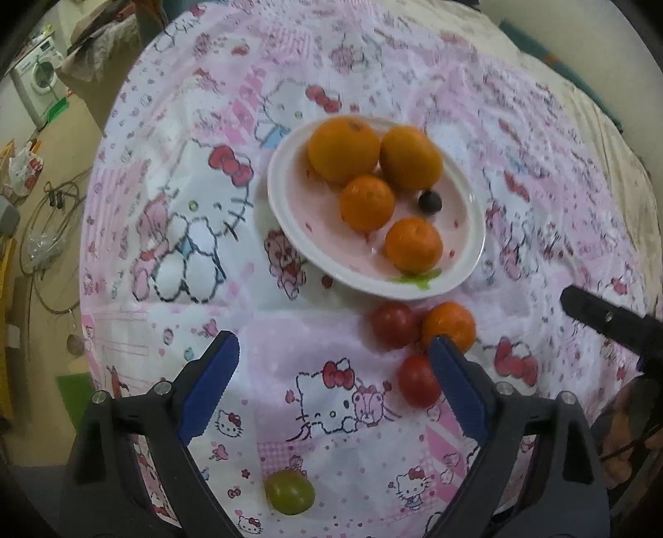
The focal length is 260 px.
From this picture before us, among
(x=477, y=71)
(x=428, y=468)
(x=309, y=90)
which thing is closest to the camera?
(x=428, y=468)

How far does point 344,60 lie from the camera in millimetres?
299

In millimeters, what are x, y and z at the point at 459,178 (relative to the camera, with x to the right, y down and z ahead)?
(132, -90, 232)

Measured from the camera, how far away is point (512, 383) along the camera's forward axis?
0.166 m

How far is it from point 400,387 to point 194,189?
20.5cm

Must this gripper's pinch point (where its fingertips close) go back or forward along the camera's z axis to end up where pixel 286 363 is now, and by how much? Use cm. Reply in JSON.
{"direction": "forward", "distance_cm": 2.4}

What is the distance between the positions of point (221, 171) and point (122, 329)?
0.464ft

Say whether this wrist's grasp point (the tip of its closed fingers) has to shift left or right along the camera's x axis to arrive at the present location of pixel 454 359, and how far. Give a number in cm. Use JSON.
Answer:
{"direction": "right", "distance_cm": 4.8}

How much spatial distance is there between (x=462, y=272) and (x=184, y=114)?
29.5 centimetres

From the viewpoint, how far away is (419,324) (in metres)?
0.180

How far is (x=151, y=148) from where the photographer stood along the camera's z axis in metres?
0.187

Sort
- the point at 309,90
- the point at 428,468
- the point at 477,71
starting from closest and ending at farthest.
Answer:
the point at 428,468 → the point at 309,90 → the point at 477,71

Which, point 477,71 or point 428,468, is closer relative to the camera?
point 428,468

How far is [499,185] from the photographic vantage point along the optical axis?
0.244 meters

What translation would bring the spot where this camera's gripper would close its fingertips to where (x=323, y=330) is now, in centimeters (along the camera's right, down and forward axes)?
(-0.6, 1.0, 4.0)

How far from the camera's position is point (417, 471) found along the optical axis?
13.0 centimetres

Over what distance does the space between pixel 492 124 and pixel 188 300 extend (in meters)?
0.463

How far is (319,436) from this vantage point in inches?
5.47

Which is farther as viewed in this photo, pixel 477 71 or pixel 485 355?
pixel 477 71

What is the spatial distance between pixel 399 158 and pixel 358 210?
0.206 ft

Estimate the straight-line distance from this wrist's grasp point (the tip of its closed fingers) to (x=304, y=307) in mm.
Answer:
48

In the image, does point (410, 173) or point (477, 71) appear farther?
point (477, 71)

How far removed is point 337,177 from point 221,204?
9.4 centimetres

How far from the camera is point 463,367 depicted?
80 millimetres

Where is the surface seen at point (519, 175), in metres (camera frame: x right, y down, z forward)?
(0.258, -0.124, 0.267)

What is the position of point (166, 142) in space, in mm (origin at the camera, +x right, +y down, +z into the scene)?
(-157, -116, 183)

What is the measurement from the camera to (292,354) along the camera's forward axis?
15.9 centimetres
